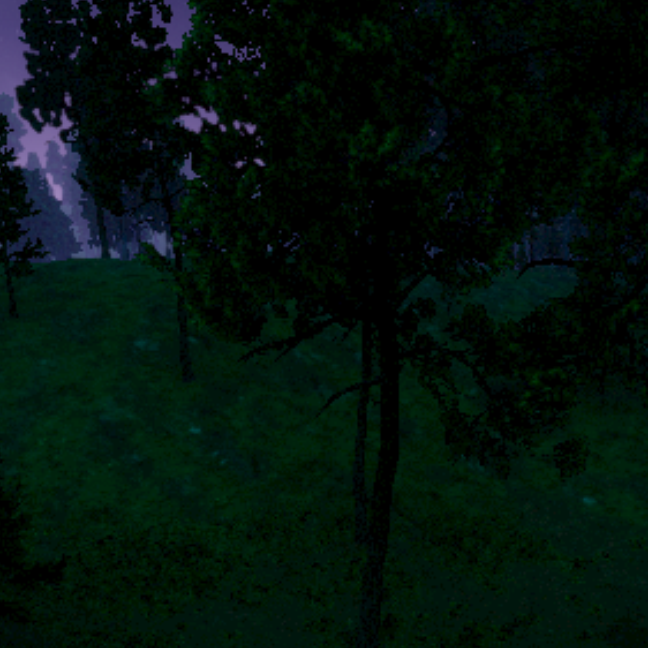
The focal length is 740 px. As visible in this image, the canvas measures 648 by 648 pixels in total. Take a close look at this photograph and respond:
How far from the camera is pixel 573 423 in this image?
48647 mm

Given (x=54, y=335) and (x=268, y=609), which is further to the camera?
(x=54, y=335)

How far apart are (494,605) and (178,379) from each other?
29448 millimetres

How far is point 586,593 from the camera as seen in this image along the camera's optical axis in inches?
1203

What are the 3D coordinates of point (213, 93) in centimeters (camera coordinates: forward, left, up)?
(1781, 225, 471)

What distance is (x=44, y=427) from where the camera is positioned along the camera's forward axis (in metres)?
46.1

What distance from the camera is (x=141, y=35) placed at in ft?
160

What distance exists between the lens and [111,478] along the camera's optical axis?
42.5 meters

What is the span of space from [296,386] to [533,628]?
29200mm

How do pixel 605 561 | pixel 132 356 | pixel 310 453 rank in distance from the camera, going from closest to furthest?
1. pixel 605 561
2. pixel 310 453
3. pixel 132 356

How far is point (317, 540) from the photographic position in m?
36.9

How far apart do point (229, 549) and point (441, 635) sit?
499 inches

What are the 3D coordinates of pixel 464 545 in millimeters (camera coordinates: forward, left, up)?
(35300, -7104, -11188)

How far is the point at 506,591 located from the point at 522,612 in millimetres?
1778

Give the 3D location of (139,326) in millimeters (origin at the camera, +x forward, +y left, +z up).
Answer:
(59621, 13772, -820)

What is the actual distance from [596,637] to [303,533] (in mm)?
15927

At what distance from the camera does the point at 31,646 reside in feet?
95.2

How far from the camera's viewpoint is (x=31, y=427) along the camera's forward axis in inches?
1810

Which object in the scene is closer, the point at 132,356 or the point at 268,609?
the point at 268,609

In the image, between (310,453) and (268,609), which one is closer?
(268,609)

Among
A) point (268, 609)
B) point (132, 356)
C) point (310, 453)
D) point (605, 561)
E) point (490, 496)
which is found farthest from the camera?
point (132, 356)

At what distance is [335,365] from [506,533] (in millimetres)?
23755

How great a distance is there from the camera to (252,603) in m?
31.6
